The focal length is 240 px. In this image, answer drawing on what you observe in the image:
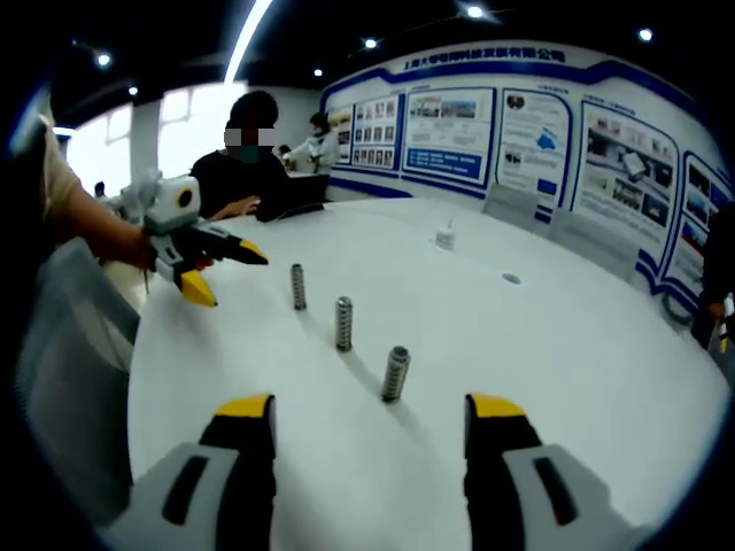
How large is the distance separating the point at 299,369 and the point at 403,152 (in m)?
2.997

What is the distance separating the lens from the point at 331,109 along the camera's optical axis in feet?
11.869

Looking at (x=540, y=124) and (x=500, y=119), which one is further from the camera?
(x=500, y=119)

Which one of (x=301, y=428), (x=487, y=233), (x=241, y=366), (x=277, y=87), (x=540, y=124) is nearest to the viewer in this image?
(x=301, y=428)

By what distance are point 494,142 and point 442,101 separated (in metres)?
0.789

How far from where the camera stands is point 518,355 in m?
0.235

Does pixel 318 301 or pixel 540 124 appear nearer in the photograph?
pixel 318 301

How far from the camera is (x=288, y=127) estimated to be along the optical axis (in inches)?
145.86

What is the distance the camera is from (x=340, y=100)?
10.943ft

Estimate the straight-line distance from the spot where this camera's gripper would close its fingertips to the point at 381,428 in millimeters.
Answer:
62

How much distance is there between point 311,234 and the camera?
1.756 ft

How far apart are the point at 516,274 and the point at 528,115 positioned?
1966 millimetres

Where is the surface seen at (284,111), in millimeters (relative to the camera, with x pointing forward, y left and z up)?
(3491, 1640, 3221)

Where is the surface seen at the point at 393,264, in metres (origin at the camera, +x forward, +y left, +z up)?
(0.423, -0.038, 0.033)

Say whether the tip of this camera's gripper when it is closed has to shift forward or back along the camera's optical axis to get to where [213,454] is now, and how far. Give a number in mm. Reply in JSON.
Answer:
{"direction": "back", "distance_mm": 79}

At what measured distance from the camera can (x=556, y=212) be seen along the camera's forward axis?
0.749 metres

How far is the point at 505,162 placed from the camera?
1.711 m

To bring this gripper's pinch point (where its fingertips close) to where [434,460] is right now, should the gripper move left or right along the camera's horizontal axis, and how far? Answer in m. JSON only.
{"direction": "right", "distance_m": 0.042}

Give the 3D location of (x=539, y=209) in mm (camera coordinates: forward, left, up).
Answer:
(1609, -1408, 620)

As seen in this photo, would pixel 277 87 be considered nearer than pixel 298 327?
No

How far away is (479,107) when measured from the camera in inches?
66.07

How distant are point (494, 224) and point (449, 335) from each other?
0.737 meters

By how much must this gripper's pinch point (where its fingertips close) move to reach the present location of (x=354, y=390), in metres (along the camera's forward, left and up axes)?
(0.068, 0.019, -0.031)

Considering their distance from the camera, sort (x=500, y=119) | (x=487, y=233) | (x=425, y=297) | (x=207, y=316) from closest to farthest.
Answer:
1. (x=207, y=316)
2. (x=425, y=297)
3. (x=487, y=233)
4. (x=500, y=119)

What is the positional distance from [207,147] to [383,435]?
4363 mm

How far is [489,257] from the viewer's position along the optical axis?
500 millimetres

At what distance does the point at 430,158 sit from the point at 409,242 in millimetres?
2321
